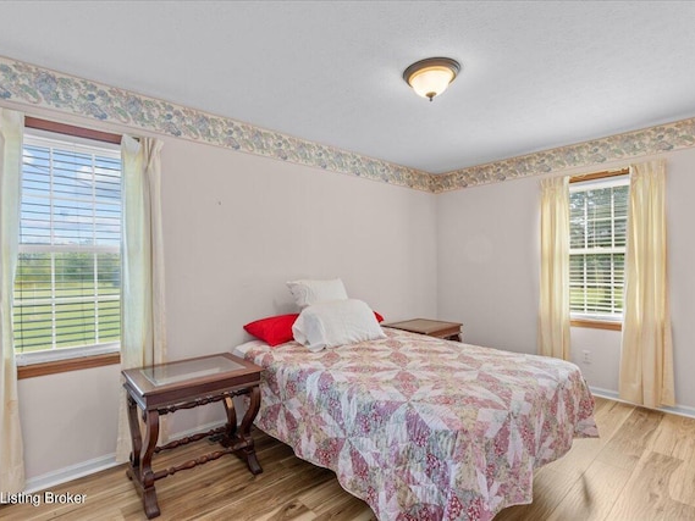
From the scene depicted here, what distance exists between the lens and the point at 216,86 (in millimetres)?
2499

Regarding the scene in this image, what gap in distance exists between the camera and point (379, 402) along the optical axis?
6.07ft

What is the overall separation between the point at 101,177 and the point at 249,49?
4.33 feet

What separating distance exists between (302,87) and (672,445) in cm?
350

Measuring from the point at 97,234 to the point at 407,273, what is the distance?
3.19 m

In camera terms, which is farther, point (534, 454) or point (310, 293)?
point (310, 293)

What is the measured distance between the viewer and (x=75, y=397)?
2349 millimetres

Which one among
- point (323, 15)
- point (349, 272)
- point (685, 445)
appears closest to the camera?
point (323, 15)

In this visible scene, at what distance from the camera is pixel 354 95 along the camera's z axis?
2.65m

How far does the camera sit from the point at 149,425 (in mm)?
1956

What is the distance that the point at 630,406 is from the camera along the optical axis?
3.37 meters

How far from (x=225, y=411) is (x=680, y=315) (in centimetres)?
380

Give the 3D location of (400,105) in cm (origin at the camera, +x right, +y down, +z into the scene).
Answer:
(39, -115, 282)

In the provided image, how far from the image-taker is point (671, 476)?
2285 mm

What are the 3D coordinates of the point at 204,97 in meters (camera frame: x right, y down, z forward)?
(-1.00, -1.15, 2.66)

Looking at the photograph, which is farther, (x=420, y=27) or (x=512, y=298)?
(x=512, y=298)

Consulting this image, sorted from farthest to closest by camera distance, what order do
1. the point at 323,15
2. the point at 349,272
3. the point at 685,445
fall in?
the point at 349,272
the point at 685,445
the point at 323,15

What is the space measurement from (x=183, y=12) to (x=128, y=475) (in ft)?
8.52

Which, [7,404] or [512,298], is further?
[512,298]

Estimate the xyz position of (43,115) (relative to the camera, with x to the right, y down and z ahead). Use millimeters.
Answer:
(-1820, -870, 2251)

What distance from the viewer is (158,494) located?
215 cm

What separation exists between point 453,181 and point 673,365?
2.80m

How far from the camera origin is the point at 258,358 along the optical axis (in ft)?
8.82
